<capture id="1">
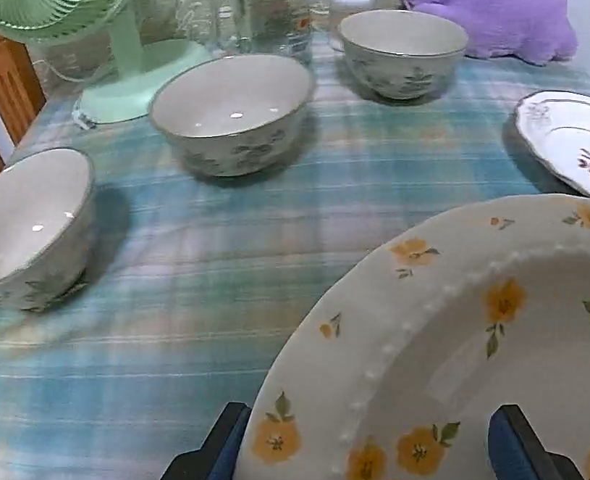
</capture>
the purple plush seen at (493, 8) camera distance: 0.442m.
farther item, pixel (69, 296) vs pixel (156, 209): Pixel (156, 209).
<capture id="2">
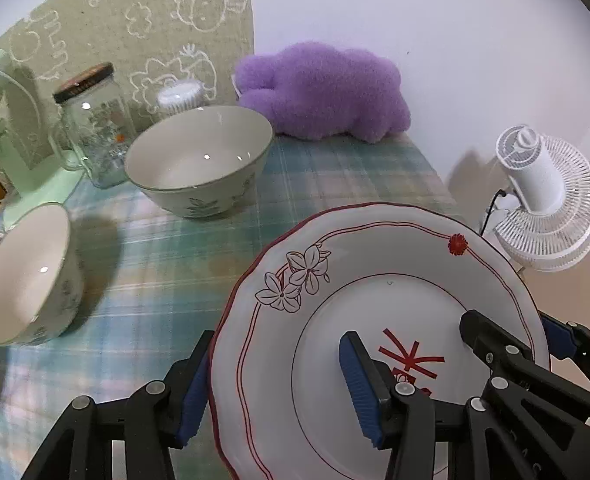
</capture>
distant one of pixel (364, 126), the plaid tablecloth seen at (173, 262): Pixel (364, 126).
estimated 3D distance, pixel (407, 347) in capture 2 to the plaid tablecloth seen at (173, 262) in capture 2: 0.185m.
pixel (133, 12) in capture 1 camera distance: 0.431m.
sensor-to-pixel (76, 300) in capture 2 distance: 0.148m.
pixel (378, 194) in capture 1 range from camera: 0.328m.
